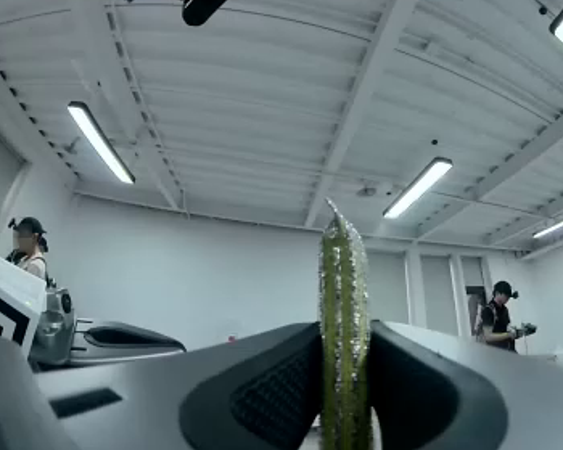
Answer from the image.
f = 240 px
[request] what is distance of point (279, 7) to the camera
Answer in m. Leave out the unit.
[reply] 1.17
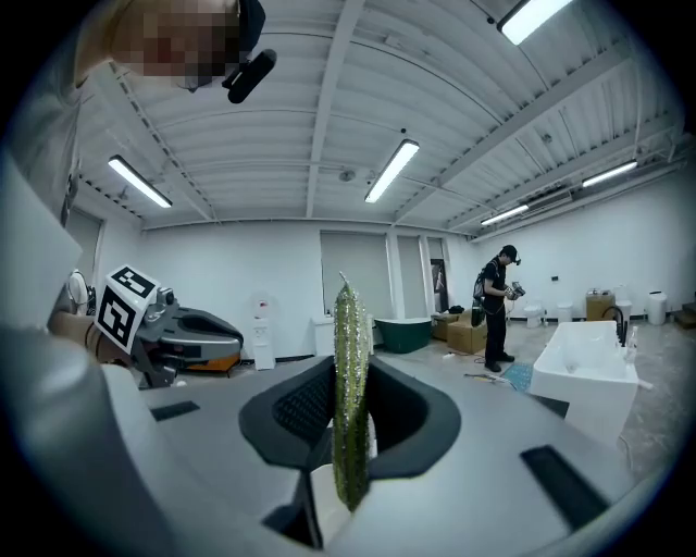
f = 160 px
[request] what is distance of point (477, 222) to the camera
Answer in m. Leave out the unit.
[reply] 3.61
